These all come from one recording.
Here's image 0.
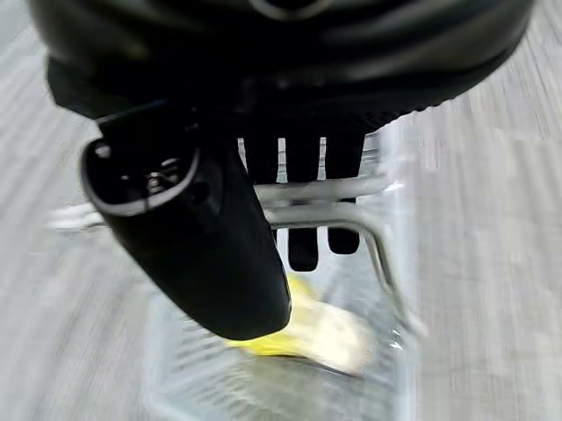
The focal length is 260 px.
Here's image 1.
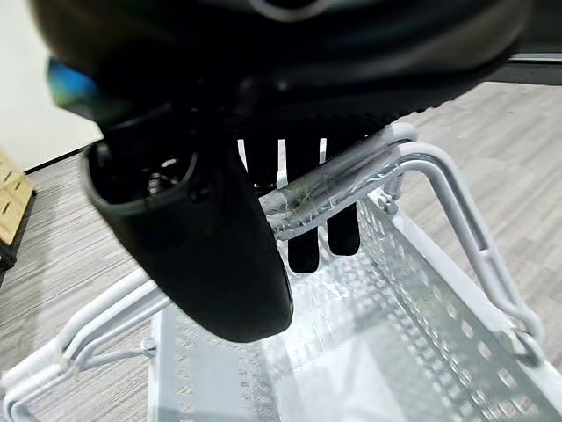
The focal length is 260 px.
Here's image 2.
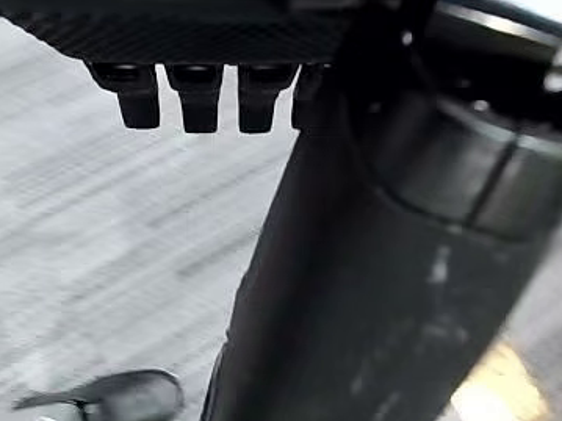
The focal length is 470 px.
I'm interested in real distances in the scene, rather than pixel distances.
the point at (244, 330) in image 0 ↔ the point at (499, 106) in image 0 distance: 1089mm.
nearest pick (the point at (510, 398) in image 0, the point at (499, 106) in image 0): The point at (510, 398) in image 0.
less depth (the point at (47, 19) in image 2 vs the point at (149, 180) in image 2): The point at (47, 19) in image 2.
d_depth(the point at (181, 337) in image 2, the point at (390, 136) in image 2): 526mm.
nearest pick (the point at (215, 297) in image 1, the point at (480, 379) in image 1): The point at (215, 297) in image 1.
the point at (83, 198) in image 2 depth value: 572mm.
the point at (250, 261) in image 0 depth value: 73mm.
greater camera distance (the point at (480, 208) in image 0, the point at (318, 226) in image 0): The point at (480, 208) in image 0.
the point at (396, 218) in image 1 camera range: 274mm.
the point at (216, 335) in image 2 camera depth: 588mm.
